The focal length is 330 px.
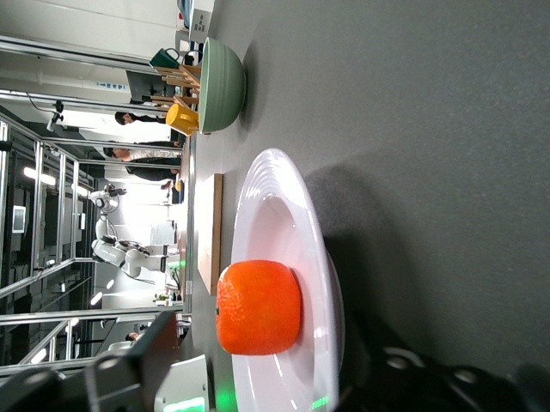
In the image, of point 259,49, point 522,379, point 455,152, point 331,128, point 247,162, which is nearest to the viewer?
point 522,379

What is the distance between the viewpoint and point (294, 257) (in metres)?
0.25

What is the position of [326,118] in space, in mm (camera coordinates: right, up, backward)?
(33, 59, -221)

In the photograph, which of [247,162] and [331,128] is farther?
[247,162]

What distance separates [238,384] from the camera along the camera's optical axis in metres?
0.29

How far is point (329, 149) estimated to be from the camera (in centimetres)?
21.5

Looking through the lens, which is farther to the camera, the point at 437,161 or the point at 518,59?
the point at 437,161

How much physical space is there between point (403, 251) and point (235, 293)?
0.396 ft

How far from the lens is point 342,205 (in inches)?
7.79

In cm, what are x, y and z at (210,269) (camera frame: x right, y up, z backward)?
(-13.6, -12.6, -66.9)

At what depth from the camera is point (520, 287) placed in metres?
0.10

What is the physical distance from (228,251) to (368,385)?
1.563 feet

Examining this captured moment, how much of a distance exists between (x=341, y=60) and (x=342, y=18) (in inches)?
1.05

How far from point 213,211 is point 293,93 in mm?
408

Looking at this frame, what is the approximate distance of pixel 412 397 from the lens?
96 millimetres

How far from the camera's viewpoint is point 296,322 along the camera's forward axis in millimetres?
223

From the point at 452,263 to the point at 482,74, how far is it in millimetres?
66

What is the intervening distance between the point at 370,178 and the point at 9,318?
222.4 centimetres

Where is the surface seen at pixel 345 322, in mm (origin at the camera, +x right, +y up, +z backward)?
(39, -65, -188)

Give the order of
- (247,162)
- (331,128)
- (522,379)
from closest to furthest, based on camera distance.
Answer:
(522,379) < (331,128) < (247,162)

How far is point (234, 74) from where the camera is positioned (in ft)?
1.45

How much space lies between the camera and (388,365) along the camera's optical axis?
4.21 inches

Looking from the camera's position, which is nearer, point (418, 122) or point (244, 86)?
point (418, 122)
